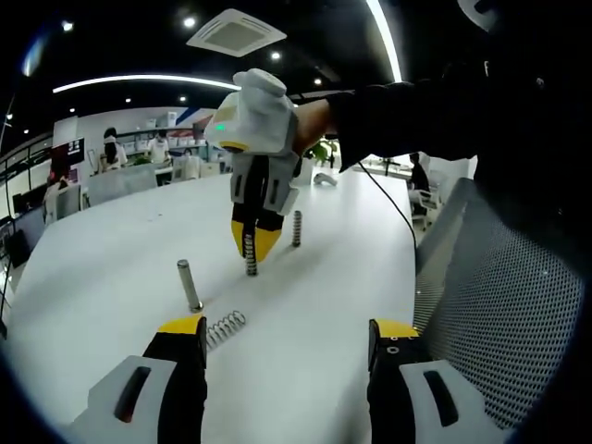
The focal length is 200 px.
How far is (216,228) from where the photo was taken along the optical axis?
0.383 metres

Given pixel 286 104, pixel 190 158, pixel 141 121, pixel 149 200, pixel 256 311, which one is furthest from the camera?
pixel 141 121

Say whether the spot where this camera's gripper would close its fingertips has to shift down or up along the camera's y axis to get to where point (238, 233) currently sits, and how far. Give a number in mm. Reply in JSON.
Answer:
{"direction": "up", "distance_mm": 53}

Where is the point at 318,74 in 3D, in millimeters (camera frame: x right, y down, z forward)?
(561, -3374, 3268)

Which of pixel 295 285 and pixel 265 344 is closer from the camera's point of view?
pixel 265 344

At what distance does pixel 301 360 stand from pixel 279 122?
20.1cm

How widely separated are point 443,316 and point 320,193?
0.628 meters

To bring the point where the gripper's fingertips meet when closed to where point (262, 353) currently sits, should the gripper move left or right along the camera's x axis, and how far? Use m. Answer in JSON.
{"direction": "left", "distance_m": 0.029}

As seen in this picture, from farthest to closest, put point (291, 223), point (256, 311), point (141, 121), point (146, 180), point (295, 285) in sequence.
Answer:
point (141, 121)
point (146, 180)
point (291, 223)
point (295, 285)
point (256, 311)

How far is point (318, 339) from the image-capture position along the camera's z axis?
0.155 m

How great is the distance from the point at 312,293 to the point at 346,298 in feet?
0.131

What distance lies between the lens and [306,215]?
1.567 ft

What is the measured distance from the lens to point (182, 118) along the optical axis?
351.4 cm

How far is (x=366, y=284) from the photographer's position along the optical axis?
0.231 meters

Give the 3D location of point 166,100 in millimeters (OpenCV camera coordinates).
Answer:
(-2882, -2944, 3052)

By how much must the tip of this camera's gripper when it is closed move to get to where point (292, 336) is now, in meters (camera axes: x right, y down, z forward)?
(-0.004, 0.038, 0.043)

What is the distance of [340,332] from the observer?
0.162 m

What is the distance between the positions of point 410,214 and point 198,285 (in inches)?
23.70

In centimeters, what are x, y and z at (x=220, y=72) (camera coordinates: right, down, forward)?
(-152.1, -328.9, 292.6)

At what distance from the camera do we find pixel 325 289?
22.4 centimetres

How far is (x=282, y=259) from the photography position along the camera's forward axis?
11.24 inches

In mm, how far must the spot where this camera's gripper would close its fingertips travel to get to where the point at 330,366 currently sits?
60

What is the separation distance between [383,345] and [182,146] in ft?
15.833

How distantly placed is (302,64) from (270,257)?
431.5cm

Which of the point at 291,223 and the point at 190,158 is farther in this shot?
the point at 190,158

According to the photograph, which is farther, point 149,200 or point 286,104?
point 149,200

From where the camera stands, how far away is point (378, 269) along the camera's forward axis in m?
0.263
